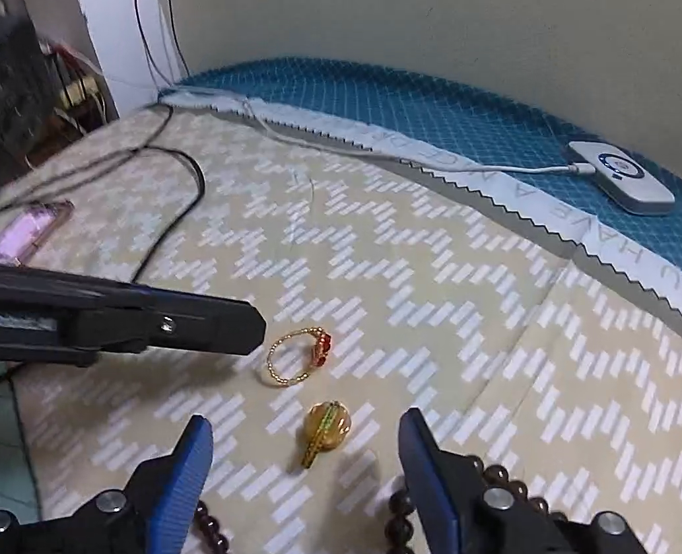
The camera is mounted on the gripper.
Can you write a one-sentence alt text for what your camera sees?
Robot gripper fingers reach over a beige and white patterned cloth holding small pieces of jewellery, with cables and a white device behind.

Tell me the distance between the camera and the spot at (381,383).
That's 152 millimeters.

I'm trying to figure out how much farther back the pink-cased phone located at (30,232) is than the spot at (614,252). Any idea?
Looks like 71 millimeters.

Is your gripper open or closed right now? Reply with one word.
Open

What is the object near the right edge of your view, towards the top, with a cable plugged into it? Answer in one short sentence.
It is a small white electronic device with rounded corners and a dark circle on top.

